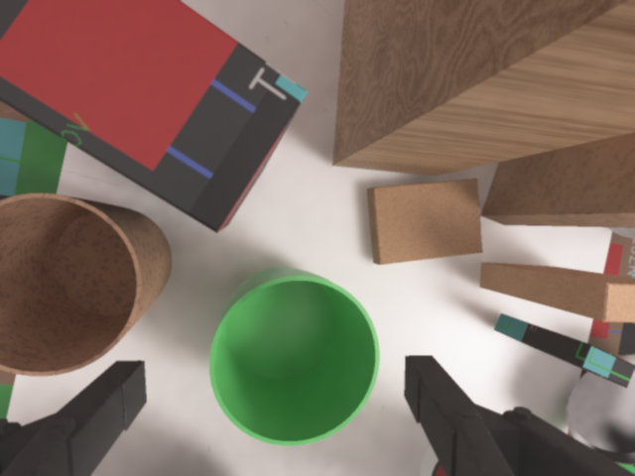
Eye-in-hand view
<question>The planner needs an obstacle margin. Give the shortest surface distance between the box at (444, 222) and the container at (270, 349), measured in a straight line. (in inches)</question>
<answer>1.4 inches</answer>
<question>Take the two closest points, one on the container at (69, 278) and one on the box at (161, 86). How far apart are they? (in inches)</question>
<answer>0.8 inches</answer>
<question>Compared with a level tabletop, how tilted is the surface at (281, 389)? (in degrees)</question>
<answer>85°</answer>
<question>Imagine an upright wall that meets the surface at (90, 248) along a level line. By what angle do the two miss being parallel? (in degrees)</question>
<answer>90°</answer>
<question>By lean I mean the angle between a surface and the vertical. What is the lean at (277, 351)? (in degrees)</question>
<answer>90°</answer>
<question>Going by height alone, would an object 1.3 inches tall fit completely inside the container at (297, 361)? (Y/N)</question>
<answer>Y</answer>
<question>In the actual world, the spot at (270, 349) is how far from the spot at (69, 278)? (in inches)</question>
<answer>5.0 inches</answer>
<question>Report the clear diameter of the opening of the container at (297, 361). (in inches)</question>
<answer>3.1 inches</answer>
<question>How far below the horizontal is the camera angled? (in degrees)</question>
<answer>79°</answer>
